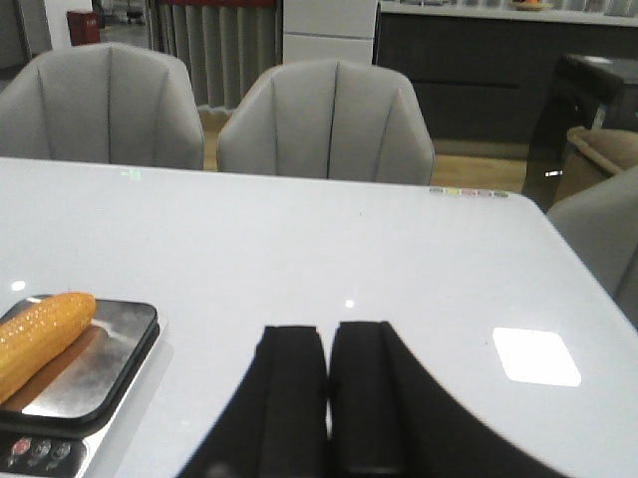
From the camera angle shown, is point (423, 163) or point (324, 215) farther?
point (423, 163)

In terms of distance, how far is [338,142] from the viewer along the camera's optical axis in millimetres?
1166

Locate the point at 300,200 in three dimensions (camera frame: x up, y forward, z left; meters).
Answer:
(0.044, 0.804, 0.026)

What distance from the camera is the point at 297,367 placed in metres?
0.096

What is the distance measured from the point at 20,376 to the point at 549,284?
0.566m

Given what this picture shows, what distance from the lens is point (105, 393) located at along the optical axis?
0.375 metres

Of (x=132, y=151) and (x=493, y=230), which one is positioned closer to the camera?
(x=493, y=230)

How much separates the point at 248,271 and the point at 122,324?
18.8 centimetres

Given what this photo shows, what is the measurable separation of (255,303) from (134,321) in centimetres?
13.9

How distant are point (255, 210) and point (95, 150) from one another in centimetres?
63.9

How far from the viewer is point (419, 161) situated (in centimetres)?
103.3

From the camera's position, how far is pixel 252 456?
70 millimetres

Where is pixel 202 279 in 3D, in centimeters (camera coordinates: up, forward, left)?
(-6.2, 58.8, 13.6)

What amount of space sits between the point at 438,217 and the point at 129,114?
2.589 feet

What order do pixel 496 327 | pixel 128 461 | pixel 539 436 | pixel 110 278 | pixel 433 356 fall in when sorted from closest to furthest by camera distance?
1. pixel 128 461
2. pixel 539 436
3. pixel 433 356
4. pixel 496 327
5. pixel 110 278

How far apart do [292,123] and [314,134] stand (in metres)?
0.058

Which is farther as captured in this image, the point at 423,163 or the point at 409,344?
the point at 423,163

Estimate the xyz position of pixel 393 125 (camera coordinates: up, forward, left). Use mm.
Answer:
(225, 1089, -171)

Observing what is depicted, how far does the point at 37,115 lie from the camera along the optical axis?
3.705ft

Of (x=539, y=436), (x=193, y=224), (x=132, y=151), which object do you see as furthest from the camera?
(x=132, y=151)

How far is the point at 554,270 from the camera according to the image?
25.28 inches

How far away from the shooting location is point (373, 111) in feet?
3.669

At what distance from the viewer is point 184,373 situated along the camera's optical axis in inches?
17.68
